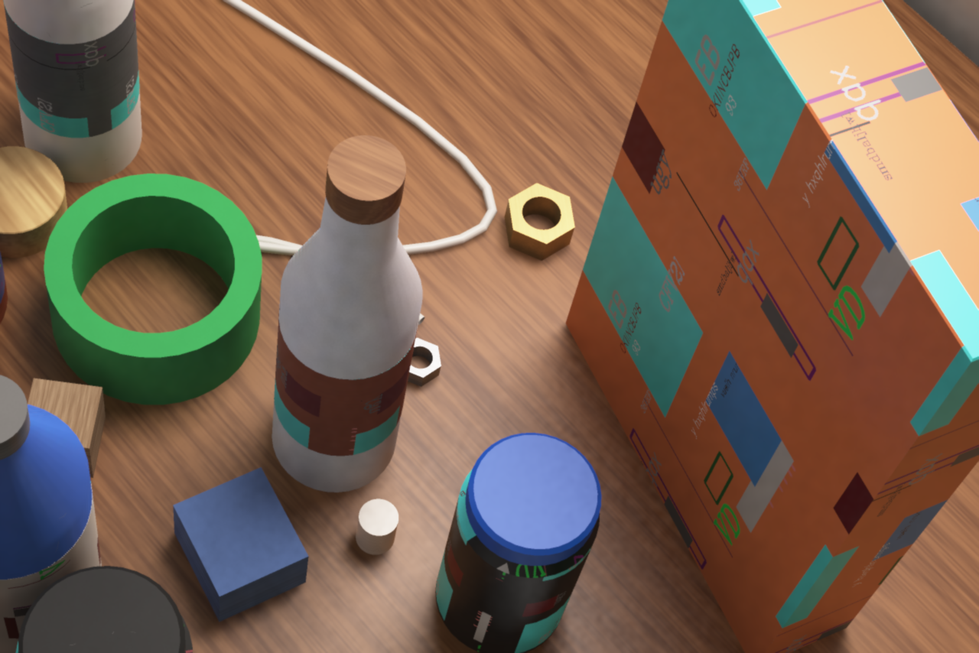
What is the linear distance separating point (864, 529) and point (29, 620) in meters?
0.330

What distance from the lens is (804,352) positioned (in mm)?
752

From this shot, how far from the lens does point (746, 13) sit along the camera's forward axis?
2.321ft

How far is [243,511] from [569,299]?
21.4cm

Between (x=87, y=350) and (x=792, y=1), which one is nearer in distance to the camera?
(x=792, y=1)

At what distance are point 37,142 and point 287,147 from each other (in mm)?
129

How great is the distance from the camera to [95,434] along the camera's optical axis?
897 mm

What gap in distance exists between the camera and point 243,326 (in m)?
0.918

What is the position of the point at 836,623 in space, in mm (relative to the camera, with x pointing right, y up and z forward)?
(161, -138, 901)

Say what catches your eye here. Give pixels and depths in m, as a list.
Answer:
- nut (433, 358): 0.953 m

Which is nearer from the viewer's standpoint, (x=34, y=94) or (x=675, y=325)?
(x=675, y=325)

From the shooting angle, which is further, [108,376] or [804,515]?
[108,376]

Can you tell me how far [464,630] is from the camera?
2.869 feet

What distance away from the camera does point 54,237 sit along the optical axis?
91.7 cm

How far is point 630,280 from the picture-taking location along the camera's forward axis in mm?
888

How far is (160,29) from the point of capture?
104.4 cm

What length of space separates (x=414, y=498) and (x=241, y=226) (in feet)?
0.507

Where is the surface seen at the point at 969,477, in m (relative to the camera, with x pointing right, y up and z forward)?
(0.240, -0.075, 0.969)
